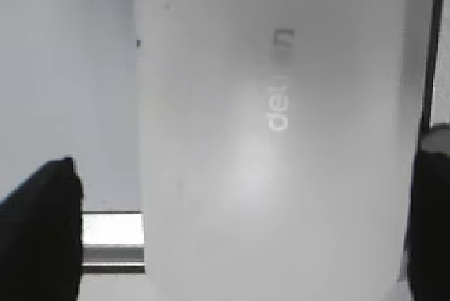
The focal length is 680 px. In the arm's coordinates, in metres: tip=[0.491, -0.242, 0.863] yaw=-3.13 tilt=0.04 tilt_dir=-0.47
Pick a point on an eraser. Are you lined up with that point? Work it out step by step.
Eraser: at (274, 29)
Spot straight below the gripper: (246, 104)
Error right in the image: about 0.006 m
Error up in the image: about 0.018 m
Image right, in the arm's axes = (cos(yaw), sin(yaw)) = (cos(-3.13), sin(-3.13)) = (-1.000, -0.012)
Image up, in the arm's axes = (-sin(yaw), cos(yaw)) = (0.012, -1.000)
Move = error right * image right + error up * image up = 0.006 * (-1.000, -0.012) + 0.018 * (0.012, -1.000) = (-0.006, -0.018) m
New position = tip + move = (0.491, -0.242) + (-0.006, -0.018) = (0.485, -0.260) m
Distance to move = sqrt((-0.006)^2 + (-0.018)^2) = 0.019 m
Lined up (within 0.02 m)? 0.019 < 0.02, so yes
